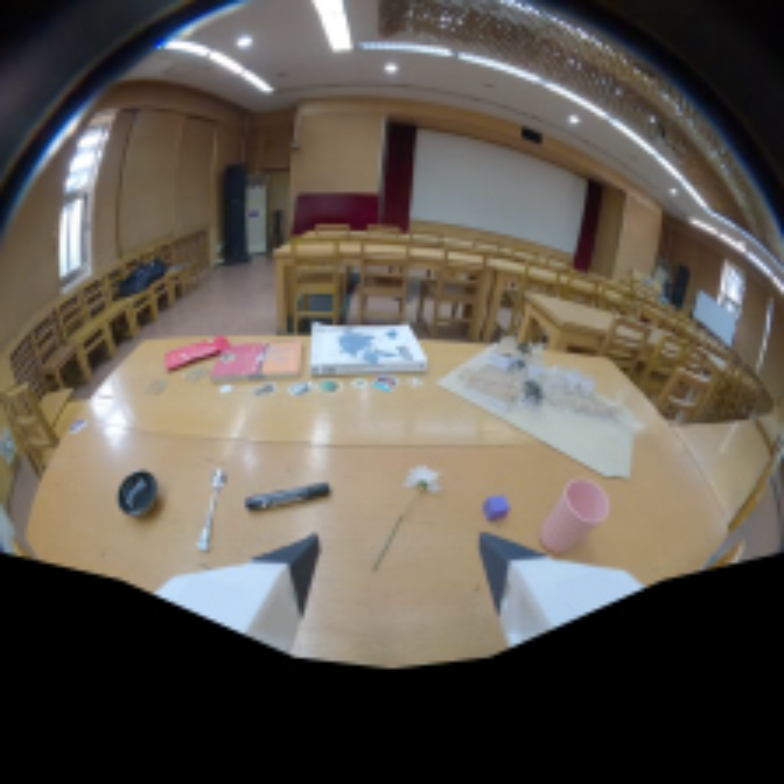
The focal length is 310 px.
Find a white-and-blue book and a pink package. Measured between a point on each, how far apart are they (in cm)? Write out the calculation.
White-and-blue book: at (369, 348), depth ≈ 77.0 cm
Pink package: at (197, 355), depth ≈ 72.4 cm
Difference in the image plane ≈ 48.3 cm
Depth difference = 77.0 − 72.4 = 4.6 cm
Distance = √(difference in the image plane² + depth difference²) = √(48.3² + 4.6²) = 48.5 cm
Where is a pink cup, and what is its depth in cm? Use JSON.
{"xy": [572, 516], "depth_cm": 33.4}
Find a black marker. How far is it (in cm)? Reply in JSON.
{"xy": [288, 498], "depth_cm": 41.6}
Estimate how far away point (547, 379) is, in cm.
72.8
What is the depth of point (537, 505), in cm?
45.1
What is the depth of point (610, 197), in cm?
480.8
